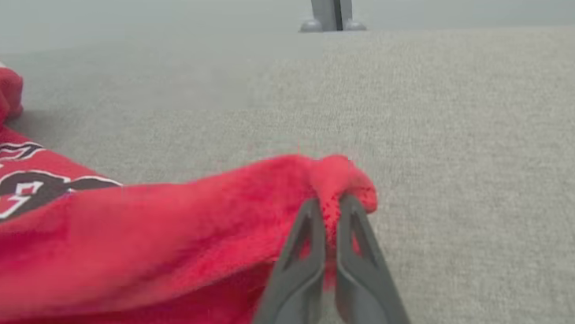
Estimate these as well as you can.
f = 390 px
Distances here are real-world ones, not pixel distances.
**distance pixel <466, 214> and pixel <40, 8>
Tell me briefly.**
Around 89 centimeters.

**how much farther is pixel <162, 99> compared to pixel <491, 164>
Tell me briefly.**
Roughly 10 centimeters.

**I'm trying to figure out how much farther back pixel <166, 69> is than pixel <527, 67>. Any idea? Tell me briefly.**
8 centimeters farther.

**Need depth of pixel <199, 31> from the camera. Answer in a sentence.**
It's 74 centimeters away.

